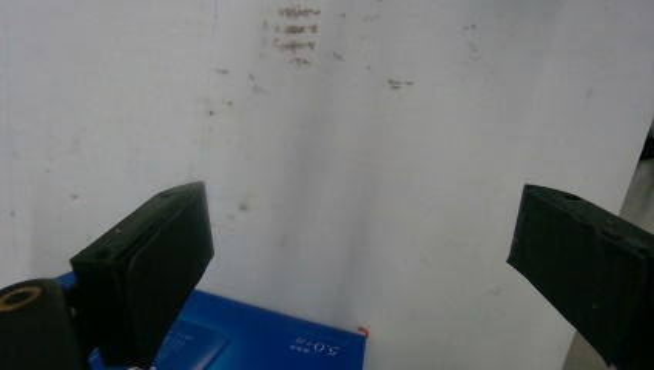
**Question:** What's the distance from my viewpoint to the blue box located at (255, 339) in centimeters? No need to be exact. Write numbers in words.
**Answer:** Twenty-four centimetres.

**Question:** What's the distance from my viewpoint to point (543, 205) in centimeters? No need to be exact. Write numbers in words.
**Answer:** Eight centimetres.

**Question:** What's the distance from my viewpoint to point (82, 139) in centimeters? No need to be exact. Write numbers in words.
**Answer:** Twenty-eight centimetres.

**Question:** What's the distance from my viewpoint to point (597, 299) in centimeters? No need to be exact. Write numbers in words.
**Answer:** Six centimetres.

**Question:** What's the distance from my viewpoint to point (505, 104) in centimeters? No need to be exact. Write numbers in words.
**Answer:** Twenty-two centimetres.

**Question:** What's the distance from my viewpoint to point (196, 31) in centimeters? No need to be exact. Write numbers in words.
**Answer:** Twenty-five centimetres.

